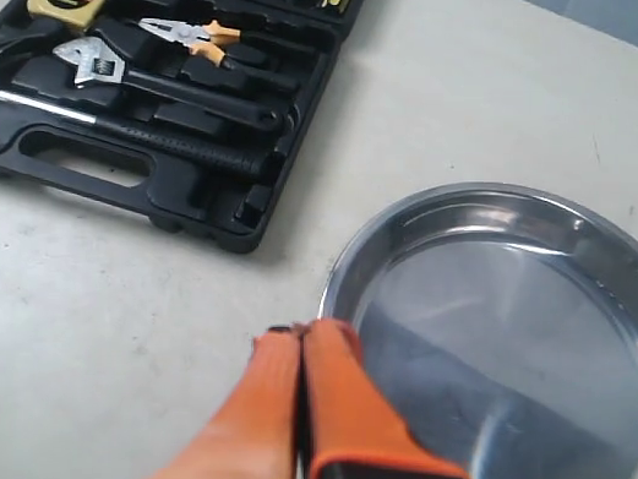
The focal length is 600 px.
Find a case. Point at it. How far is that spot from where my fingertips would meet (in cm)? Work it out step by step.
Where the fingertips would meet: pixel (303, 366), depth ~ 12.0 cm
Case: pixel (207, 152), depth ~ 42.9 cm
Forward = object depth - fingertip depth = 42.9 - 12.0 = 30.9 cm
Right of the fingertips ~ -6.9 cm
Down from the fingertips ~ -7.0 cm
Distance = sqrt(forward**2 + right**2 + down**2) = sqrt(30.9**2 + (-6.9)**2 + (-7.0)**2) = 32.4 cm
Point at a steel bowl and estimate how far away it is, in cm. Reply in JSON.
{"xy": [532, 342], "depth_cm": 40.0}
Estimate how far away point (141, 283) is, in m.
0.407
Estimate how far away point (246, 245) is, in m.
0.408
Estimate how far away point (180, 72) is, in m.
0.470
